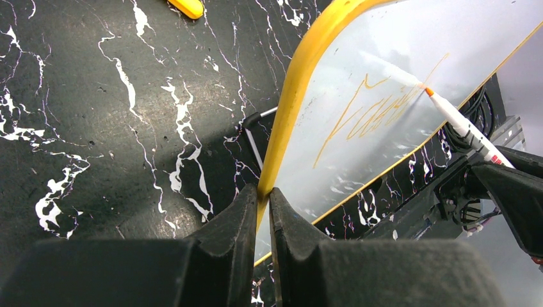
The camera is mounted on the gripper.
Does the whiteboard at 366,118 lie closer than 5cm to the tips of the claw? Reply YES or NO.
NO
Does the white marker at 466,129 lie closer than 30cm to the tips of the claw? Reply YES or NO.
YES
